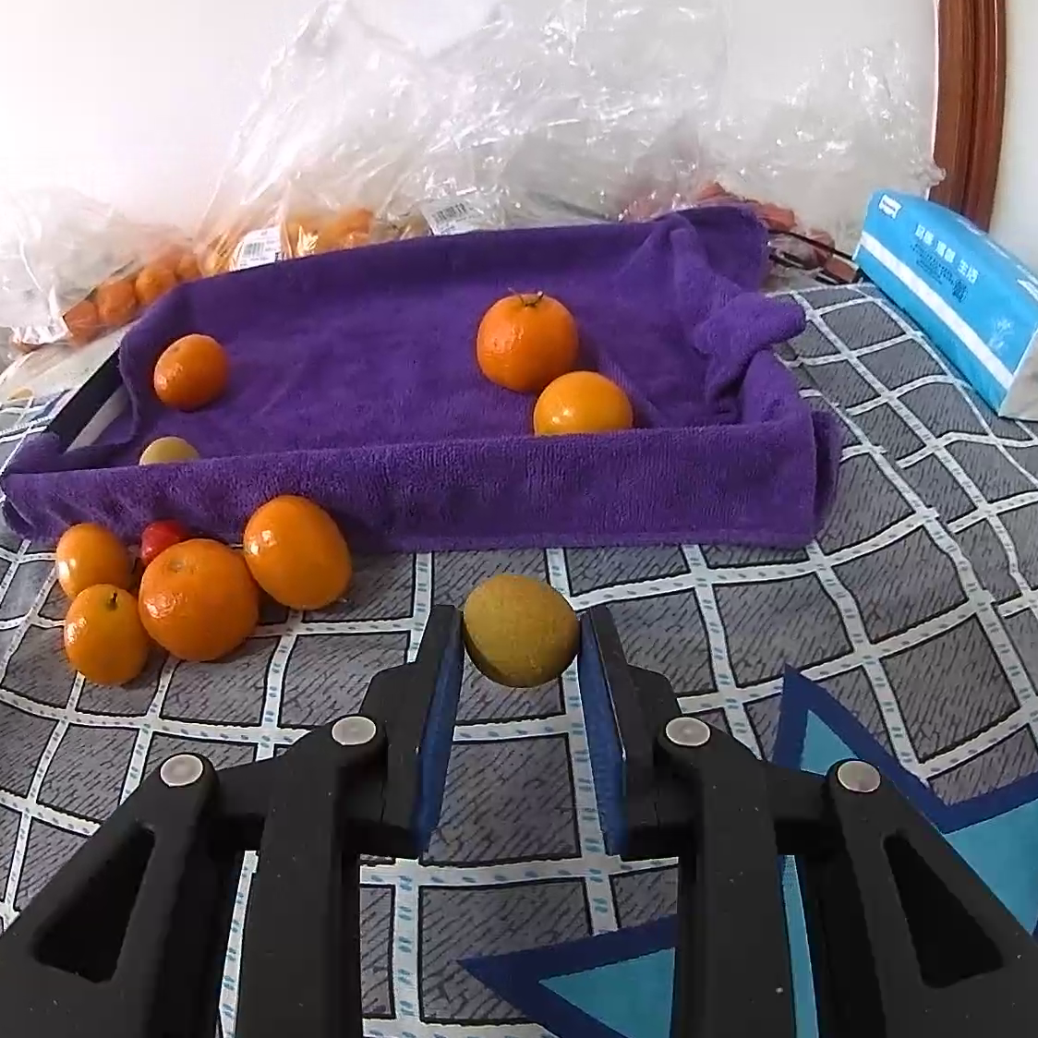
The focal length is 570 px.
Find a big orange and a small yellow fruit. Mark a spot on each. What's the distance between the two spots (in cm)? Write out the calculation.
Big orange: pixel (199, 594), depth ≈ 14.3 cm
Small yellow fruit: pixel (522, 632), depth ≈ 10.8 cm
Difference across the image ≈ 9.3 cm
Depth difference = 14.3 − 10.8 = 3.5 cm
Distance = √(difference across the image² + depth difference²) = √(9.3² + 3.5²) = 9.9 cm
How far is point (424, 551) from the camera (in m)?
0.18
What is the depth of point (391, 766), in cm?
7.2
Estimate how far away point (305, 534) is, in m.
0.16
